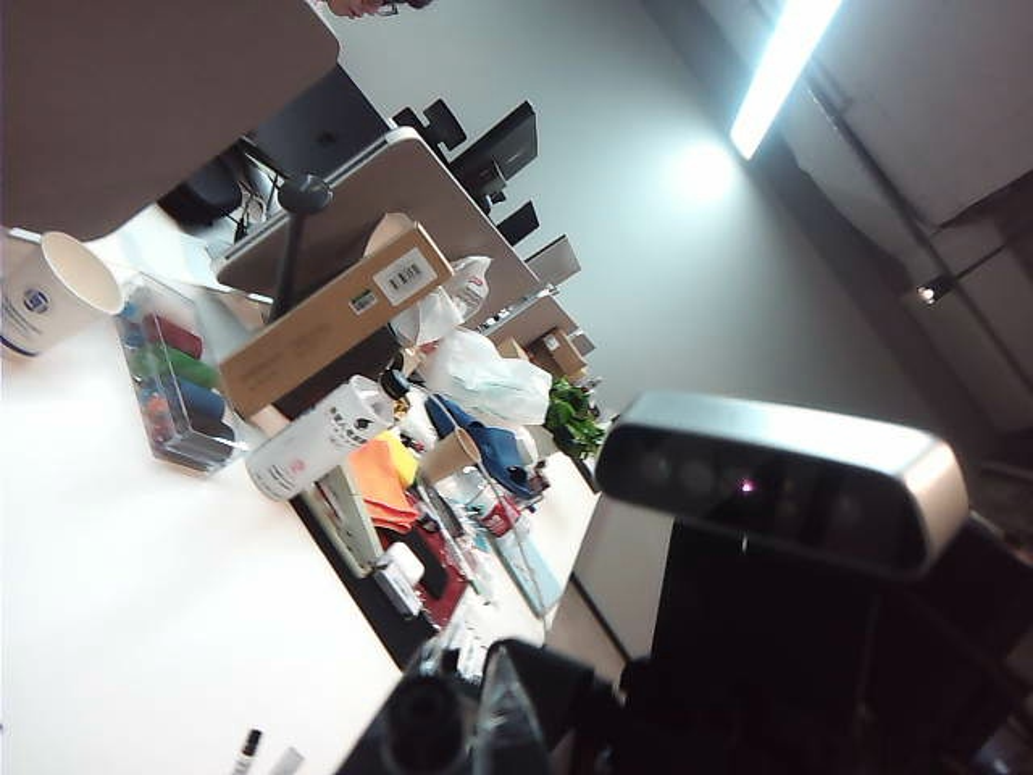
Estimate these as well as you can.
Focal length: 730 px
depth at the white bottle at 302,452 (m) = 0.77
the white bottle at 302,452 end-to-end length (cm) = 19
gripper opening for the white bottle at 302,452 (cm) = 6
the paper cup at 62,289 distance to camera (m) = 0.54
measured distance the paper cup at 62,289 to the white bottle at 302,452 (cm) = 29
